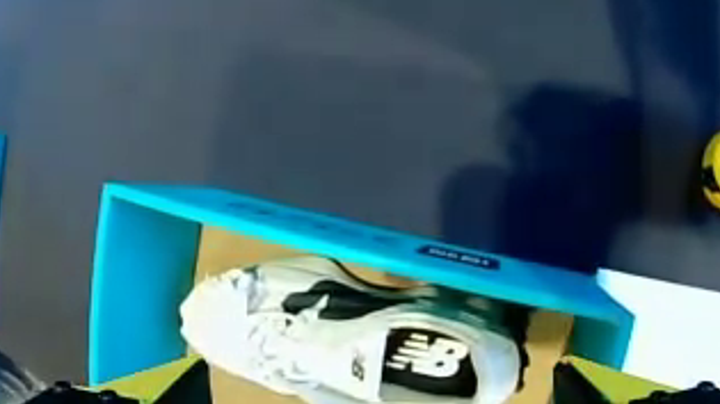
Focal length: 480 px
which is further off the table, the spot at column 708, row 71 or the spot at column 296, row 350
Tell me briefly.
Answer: It's the spot at column 296, row 350.
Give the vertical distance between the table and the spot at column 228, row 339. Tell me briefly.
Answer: Its height is 0.079 m.
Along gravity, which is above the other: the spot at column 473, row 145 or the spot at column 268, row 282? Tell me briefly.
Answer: The spot at column 268, row 282 is higher.
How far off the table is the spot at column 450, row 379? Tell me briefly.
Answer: Its height is 0.057 m.
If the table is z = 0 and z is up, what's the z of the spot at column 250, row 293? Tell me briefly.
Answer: Its height is 0.072 m.
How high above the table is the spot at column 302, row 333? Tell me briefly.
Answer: Its height is 0.091 m.
